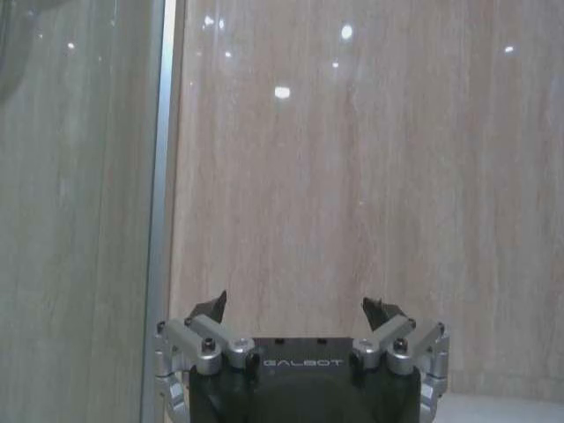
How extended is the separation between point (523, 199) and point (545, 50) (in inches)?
9.88

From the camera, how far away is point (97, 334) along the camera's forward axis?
0.525 meters

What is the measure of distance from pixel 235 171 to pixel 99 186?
26.9 centimetres

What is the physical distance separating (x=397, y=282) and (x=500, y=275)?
20.5 cm

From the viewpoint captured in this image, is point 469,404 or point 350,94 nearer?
point 469,404

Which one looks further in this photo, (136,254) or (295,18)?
(295,18)

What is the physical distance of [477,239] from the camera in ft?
1.881

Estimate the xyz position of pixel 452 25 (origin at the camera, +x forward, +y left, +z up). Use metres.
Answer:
(0.610, -0.368, 0.312)

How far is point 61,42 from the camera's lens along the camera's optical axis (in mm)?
597

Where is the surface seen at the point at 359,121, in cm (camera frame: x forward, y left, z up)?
(59.6, -16.3, 15.3)

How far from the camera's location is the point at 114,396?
503 mm

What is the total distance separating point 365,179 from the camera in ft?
1.924

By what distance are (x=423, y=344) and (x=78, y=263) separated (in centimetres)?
62.9

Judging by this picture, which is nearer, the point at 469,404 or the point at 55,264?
the point at 469,404

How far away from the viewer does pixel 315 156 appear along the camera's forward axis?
59.0cm

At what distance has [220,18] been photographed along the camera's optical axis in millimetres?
623

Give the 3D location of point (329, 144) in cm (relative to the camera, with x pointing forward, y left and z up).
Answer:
(59.2, -9.7, 11.4)

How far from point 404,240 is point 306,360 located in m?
0.513

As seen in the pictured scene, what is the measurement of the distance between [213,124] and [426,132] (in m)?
0.444

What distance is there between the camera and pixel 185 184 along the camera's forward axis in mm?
586

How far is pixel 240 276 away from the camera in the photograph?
56.6cm
